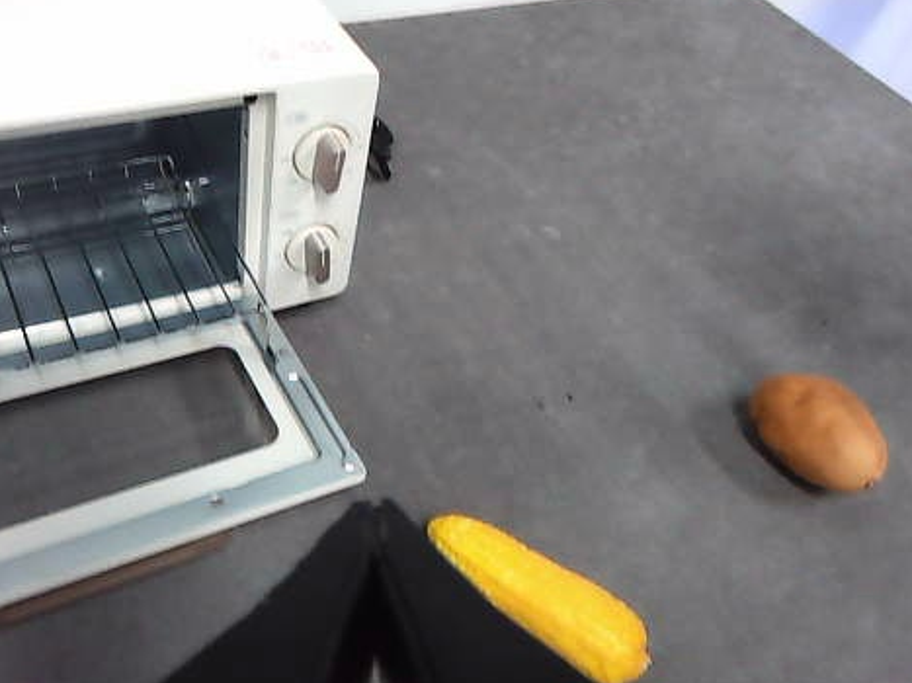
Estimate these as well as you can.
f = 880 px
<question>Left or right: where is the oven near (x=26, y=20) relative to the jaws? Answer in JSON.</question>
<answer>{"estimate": "left"}</answer>
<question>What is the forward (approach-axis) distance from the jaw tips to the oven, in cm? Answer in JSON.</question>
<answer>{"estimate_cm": 39.8}</answer>
